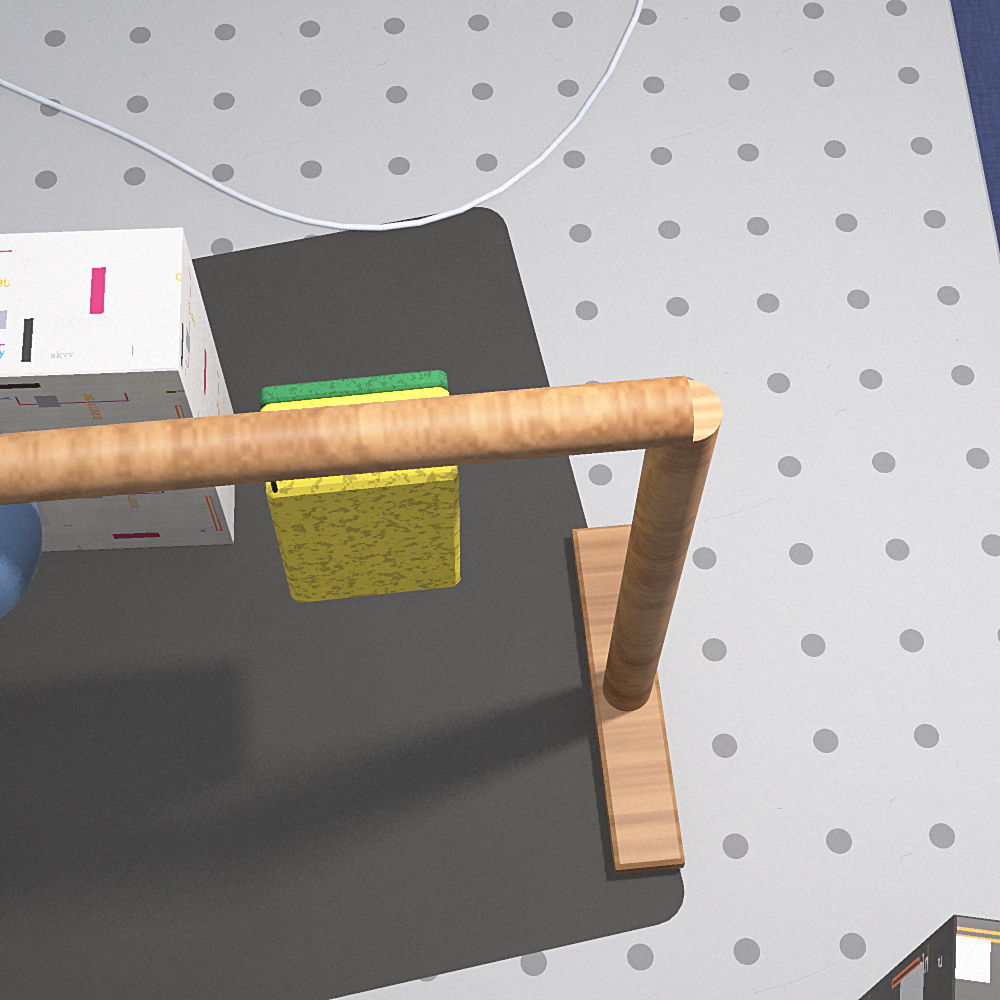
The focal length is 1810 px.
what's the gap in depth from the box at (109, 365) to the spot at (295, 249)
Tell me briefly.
Depth difference is 0.222 metres.

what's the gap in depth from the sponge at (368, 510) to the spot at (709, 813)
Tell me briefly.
Depth difference is 0.192 metres.

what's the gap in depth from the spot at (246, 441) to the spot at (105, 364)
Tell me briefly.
Depth difference is 0.147 metres.

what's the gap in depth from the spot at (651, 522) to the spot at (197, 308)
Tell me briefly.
Depth difference is 0.135 metres.

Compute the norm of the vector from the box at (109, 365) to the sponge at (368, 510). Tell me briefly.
That's roughly 0.149 metres.

